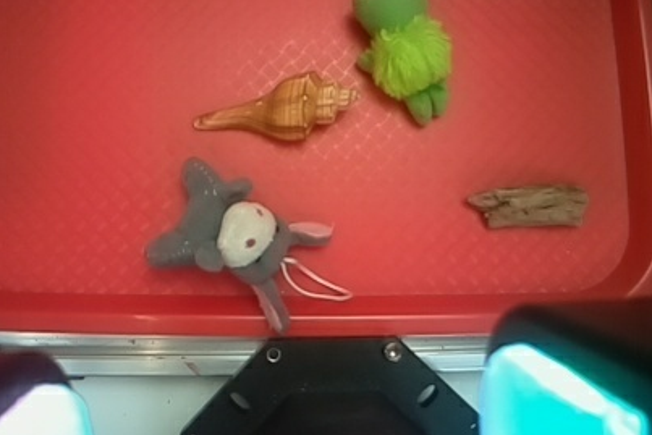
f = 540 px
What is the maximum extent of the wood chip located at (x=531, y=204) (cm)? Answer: Best guess, 6.1 cm.
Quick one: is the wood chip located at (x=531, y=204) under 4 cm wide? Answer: yes
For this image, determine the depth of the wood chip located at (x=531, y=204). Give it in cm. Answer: Somewhere near 28.0 cm.
